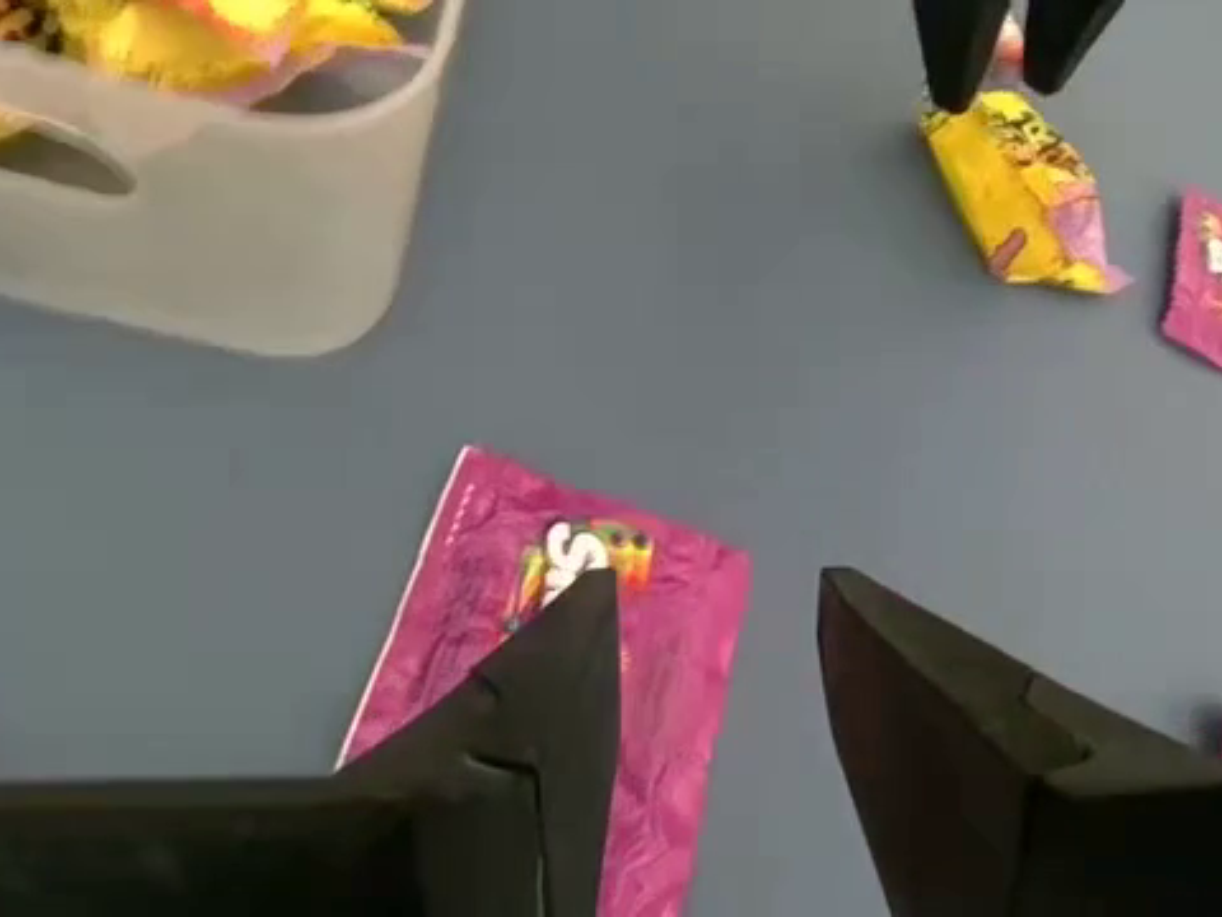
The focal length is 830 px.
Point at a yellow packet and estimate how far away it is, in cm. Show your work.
Pixel: (1019, 177)
Edges: (968, 226), (1091, 170)
Apparent size = √((1091 - 968)² + (226 - 170)²) = 135 px
Real size ≈ 3.9 cm
Depth = focal length × real size / apparent size = 830 × 3.9 / 135 = 24.0 cm
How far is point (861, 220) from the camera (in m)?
0.25
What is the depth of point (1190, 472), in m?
0.25
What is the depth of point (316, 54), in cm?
17.6
